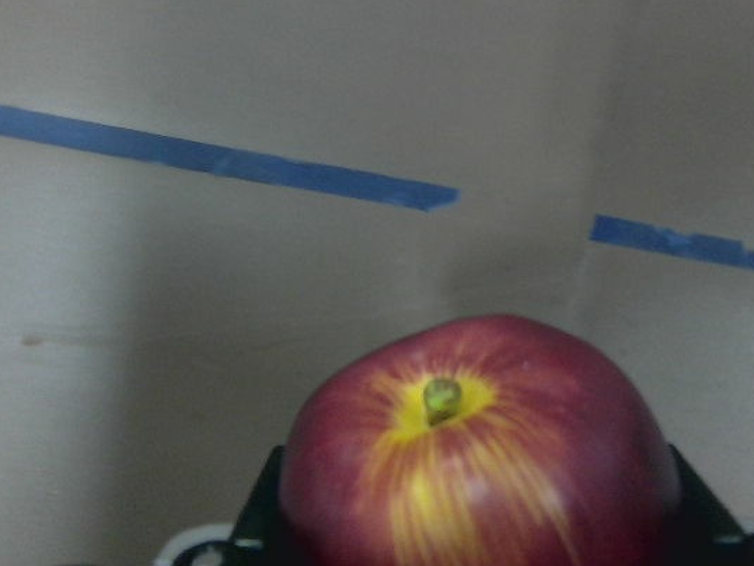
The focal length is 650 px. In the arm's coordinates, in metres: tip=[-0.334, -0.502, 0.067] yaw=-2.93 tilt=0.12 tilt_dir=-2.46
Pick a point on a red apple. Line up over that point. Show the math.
Red apple: pixel (482, 442)
Going straight down, the gripper lands at: (432, 379)
Error right in the picture ≈ -0.005 m, after correcting for the viewing angle (in raw pixels, the point is right of the landing spot)
Error up in the picture ≈ 0.024 m, after correcting for the viewing angle (in raw pixels, the point is below the landing spot)
Picture right, in the arm's axes = (cos(yaw), sin(yaw)) = (cos(-2.93), sin(-2.93)) = (-0.978, -0.210)
Picture up, in the arm's axes = (-sin(yaw), cos(yaw)) = (0.210, -0.978)
Move = error right × picture right + error up × picture up = -0.005 × (-0.978, -0.210) + 0.024 × (0.210, -0.978) = (0.010, -0.022) m
New position = tip + move = (-0.334, -0.502) + (0.010, -0.022) = (-0.324, -0.524) m
Distance to move = √(0.010² + (-0.022)²) = 0.024 m
Lined up before the move (within 0.02 m)? 0.024 ≥ 0.02, so no
